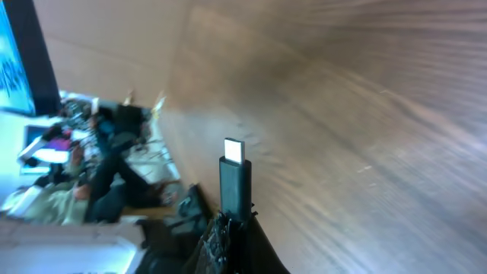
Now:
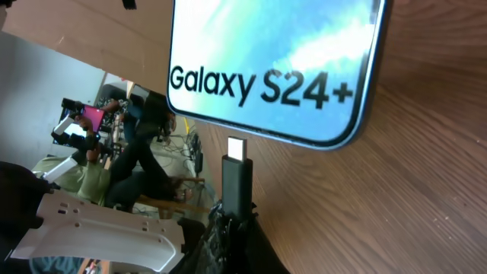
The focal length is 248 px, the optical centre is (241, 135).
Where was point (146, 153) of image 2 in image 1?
[124, 165]
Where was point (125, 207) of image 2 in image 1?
[110, 222]
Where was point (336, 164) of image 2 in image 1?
[278, 137]
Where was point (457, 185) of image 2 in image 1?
[372, 135]
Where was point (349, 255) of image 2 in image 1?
[299, 220]
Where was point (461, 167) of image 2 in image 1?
[373, 118]
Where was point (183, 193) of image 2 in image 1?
[168, 197]
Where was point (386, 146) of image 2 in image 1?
[315, 112]
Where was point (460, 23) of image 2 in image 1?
out of view
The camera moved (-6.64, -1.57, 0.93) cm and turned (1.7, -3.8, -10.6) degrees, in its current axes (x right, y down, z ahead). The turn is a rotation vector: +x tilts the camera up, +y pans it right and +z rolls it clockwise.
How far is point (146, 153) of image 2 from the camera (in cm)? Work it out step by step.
Match in image 1: (124, 165)
Lens distortion: small
Without the rotation = (124, 165) rotated by (-1.7, 3.8, 10.6) degrees = (139, 151)
Disparity in x = 139 − 146 = -7 px, too small to triangulate
Depth by eye ≈ 187.8 cm
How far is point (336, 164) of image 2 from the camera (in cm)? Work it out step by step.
Match in image 1: (278, 137)
Lens distortion: small
Without the rotation = (278, 137) rotated by (-1.7, 3.8, 10.6) degrees = (293, 153)
Disparity in x = 293 − 336 = -43 px
Pixels from centre = 293 − 241 = 52 px
Depth = (focal length × move right − pixels from centre × move ahead) ÷ disparity = (248 × (-6.64) − 52 × 0.93) ÷ (-43) = (-1646.72 − 48.36) ÷ (-43) = -1695.08 ÷ (-43) = 39.4 cm
